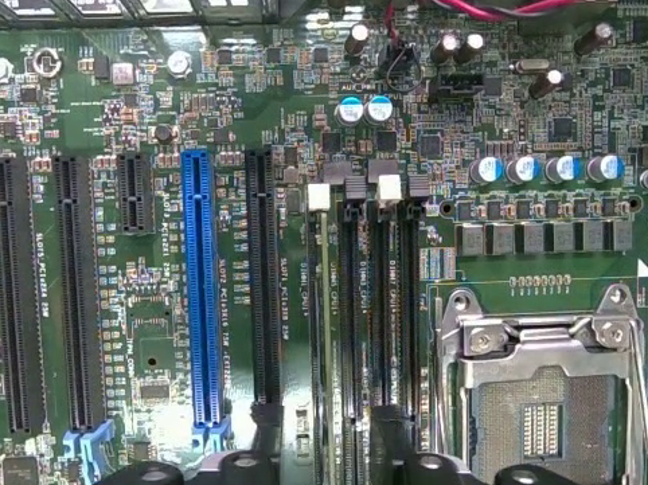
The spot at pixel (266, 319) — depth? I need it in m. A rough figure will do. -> Approx. 0.18m.
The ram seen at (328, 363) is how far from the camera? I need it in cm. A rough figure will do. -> Approx. 18cm.
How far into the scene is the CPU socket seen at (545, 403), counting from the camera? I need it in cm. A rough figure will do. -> Approx. 19cm.
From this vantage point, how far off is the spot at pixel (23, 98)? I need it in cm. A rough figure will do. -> Approx. 17cm.
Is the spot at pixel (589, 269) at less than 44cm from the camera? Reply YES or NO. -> YES.
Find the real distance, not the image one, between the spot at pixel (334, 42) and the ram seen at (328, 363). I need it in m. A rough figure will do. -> Approx. 0.11m.
